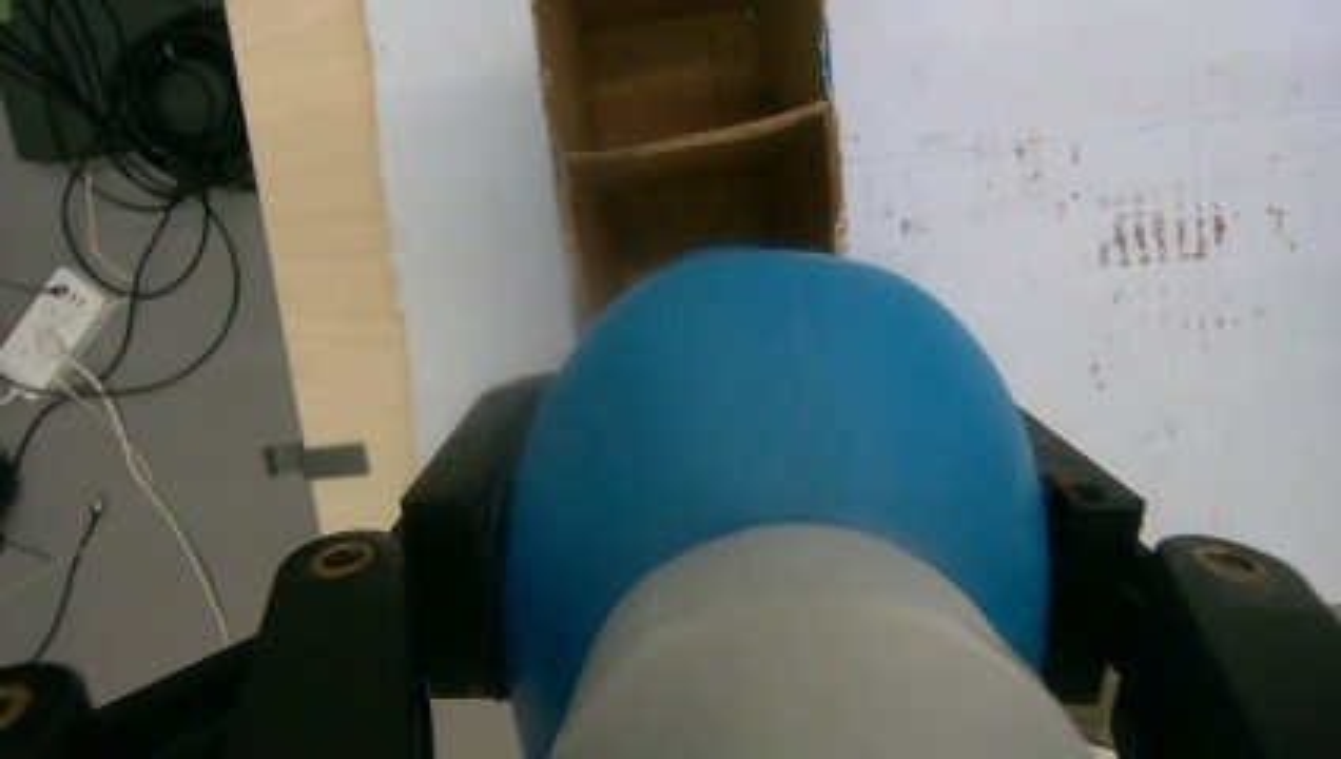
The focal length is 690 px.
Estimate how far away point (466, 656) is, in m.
0.078
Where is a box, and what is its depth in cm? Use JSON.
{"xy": [687, 83], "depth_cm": 38.8}
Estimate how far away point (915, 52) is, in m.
0.386
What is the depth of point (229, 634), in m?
1.171
